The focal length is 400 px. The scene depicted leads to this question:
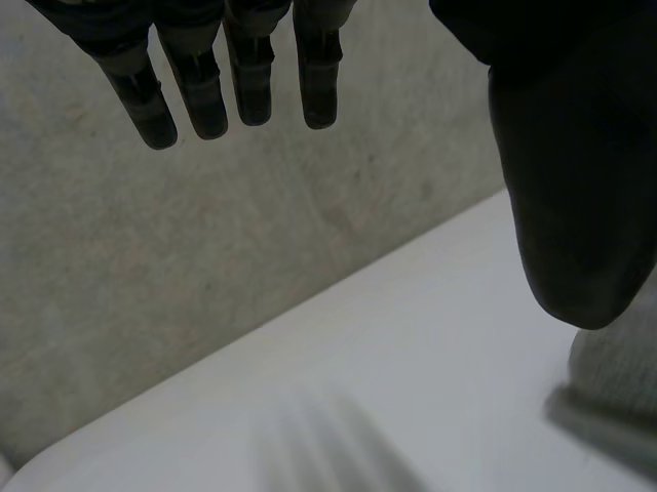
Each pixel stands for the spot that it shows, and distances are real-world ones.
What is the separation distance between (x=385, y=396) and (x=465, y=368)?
0.238ft

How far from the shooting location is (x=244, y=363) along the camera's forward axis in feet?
1.82

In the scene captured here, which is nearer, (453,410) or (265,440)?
(453,410)

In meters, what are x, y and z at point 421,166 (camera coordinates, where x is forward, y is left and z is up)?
(0.741, -0.169, 0.153)

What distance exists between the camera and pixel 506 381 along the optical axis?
0.30m

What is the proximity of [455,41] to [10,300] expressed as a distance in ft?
2.76

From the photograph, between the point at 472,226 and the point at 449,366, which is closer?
the point at 449,366

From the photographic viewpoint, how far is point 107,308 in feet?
1.98

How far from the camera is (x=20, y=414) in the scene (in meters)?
0.58

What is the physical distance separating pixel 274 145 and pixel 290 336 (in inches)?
12.13

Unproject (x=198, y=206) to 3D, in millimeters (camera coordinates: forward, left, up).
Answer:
(629, 204, 67)

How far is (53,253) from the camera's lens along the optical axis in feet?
1.89

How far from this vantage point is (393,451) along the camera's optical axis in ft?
0.95

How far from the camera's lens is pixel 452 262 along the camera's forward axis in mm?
557

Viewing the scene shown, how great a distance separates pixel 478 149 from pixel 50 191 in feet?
2.37

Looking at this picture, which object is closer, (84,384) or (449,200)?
(84,384)

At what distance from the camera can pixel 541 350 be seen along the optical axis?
1.039ft
